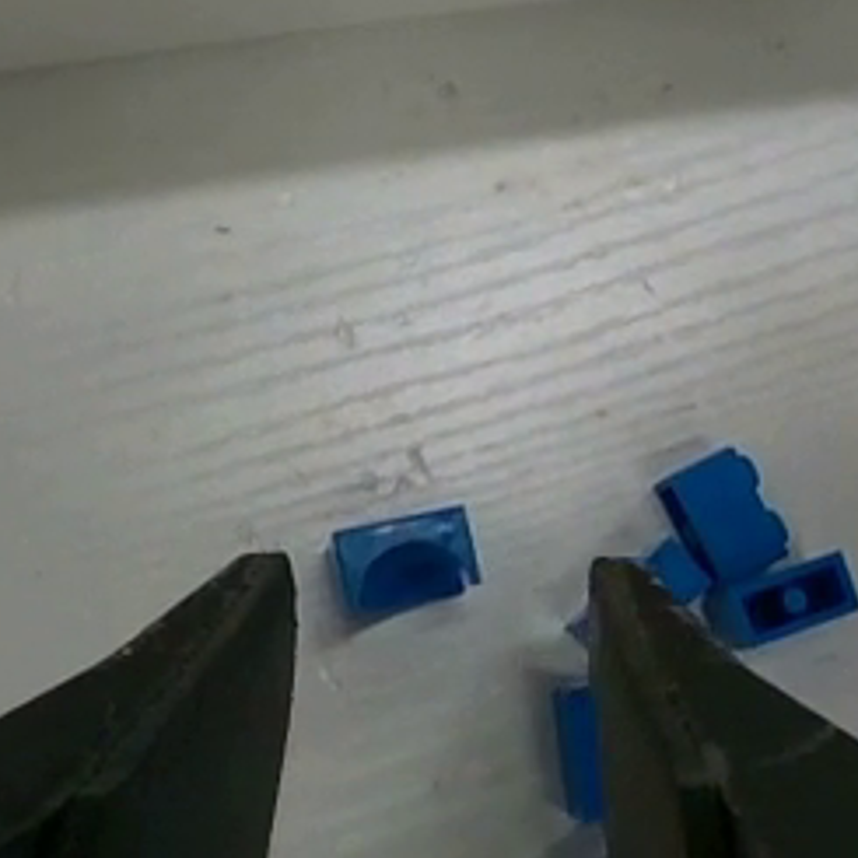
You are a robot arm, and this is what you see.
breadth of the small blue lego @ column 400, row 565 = 1.6 centimetres.
